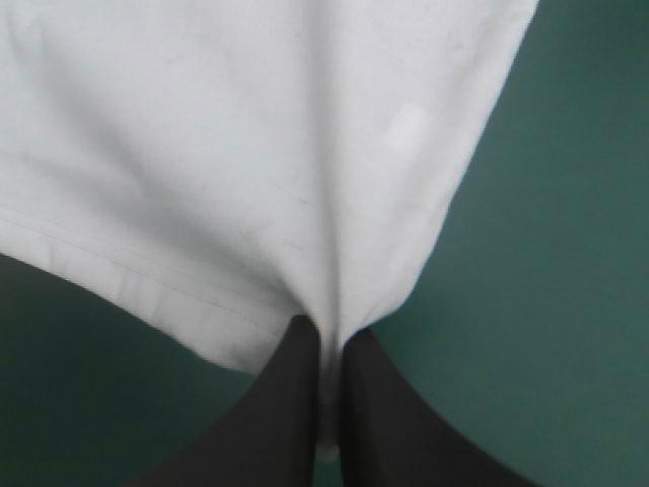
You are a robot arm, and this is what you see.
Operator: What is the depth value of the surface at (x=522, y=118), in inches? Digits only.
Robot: 9.7
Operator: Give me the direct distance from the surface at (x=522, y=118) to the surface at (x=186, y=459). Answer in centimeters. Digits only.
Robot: 23.0
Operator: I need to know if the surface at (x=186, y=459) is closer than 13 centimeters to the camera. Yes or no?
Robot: yes
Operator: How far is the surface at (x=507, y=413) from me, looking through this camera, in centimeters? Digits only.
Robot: 23.8
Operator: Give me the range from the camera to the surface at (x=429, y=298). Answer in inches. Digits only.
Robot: 9.5
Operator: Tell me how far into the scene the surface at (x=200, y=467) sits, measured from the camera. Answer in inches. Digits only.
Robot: 2.4
